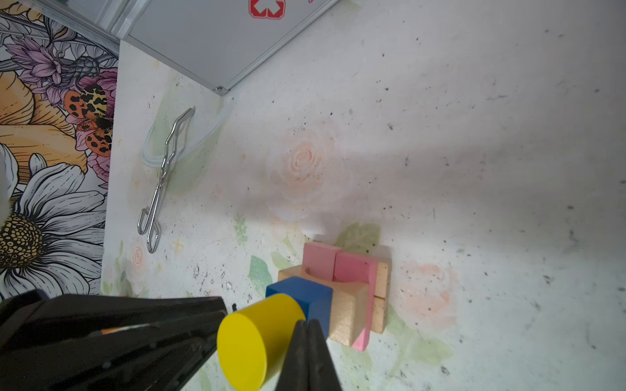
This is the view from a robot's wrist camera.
How far does the spot at pixel (x=453, y=259) lie from the point of view of this shot? Measure in cm. A rough figure will do. Write numbers in words. fifteen centimetres
Is the separation between the spot at pixel (x=349, y=300) and the camera under 30 centimetres? Reply YES or NO. YES
The spot at pixel (x=357, y=97) closer than the spot at pixel (x=539, y=104)? Reply YES or NO. NO
Roughly how far is the spot at pixel (x=510, y=297) from the spot at pixel (x=453, y=259) in the actual scene? Measure in cm. A rough figure will do. Write numbers in words. three centimetres
which of the spot at pixel (x=482, y=75) and the spot at pixel (x=228, y=328) does the camera see from farther away the spot at pixel (x=482, y=75)
What depth does the camera see the spot at pixel (x=510, y=297) at? Measure in cm. A rough figure will do. Write numbers in words. fourteen centimetres
Estimate the distance that separates the spot at pixel (x=357, y=97) and the spot at pixel (x=349, y=300). Measure in cm. A rough figure will do. Write numbers in words. sixteen centimetres
